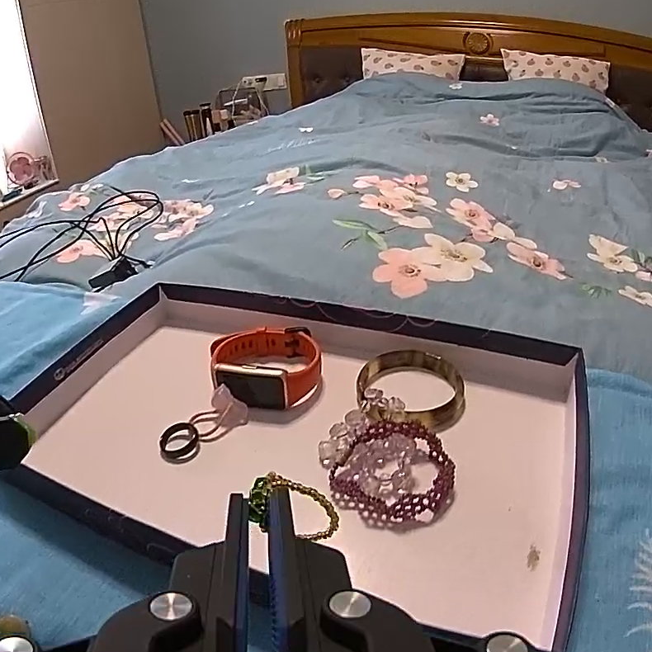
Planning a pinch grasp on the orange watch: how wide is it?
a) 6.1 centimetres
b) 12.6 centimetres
a)
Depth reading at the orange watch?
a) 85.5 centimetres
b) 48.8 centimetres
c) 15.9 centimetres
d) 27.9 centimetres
d)
